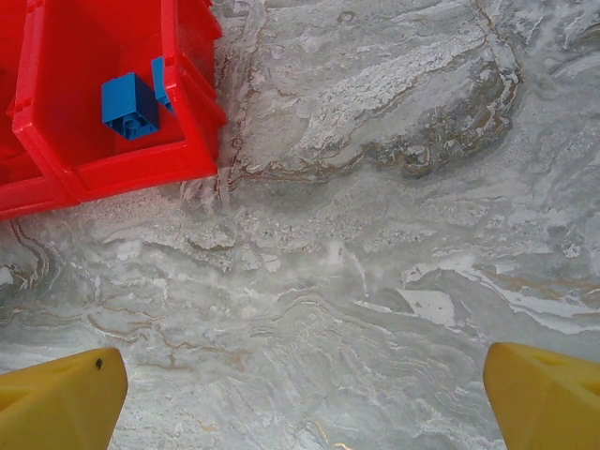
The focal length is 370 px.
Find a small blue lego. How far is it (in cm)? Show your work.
Pixel: (129, 105)
Endpoints: (118, 78), (138, 137)
Size in pixels = √((138 - 118)² + (137 - 78)²) = 62 px
Physical size ≈ 4.9 cm
Depth = focal length · physical size / size in pixels = 370 · 4.9 / 62 = 29.2 cm
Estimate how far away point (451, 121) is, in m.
0.25
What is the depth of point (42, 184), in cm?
27.8
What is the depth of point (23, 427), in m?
0.06
